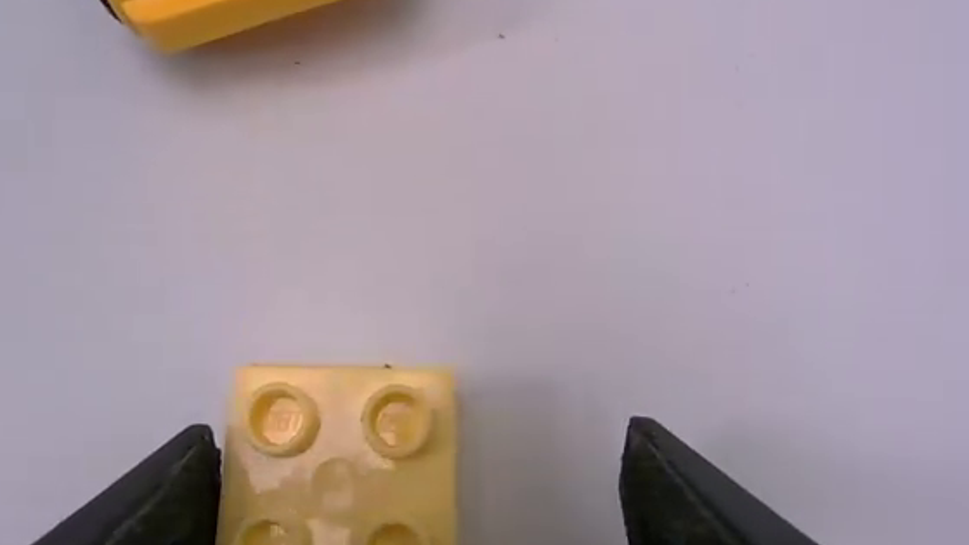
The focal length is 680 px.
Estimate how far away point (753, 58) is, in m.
0.136
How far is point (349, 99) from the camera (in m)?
0.136
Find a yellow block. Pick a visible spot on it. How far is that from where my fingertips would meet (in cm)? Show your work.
Where the fingertips would meet: pixel (423, 460), depth ≈ 9.5 cm
Yellow block: pixel (337, 507), depth ≈ 8.8 cm
Forward = object depth − fingertip depth = 8.8 − 9.5 = -0.7 cm
Right of the fingertips ≈ -1.1 cm
Down from the fingertips ≈ 0.4 cm
Distance = √(forward² + right² + down²) = √((-0.7)² + (-1.1)² + 0.4²) = 1.4 cm
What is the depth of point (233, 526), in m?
0.089
